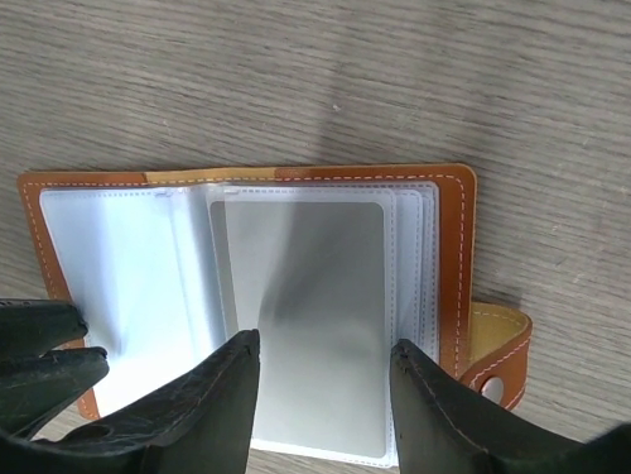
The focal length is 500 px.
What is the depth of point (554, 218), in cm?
13.5
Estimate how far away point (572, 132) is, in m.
0.127
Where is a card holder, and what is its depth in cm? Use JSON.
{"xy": [347, 262], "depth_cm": 14.7}
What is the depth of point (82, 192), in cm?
16.5
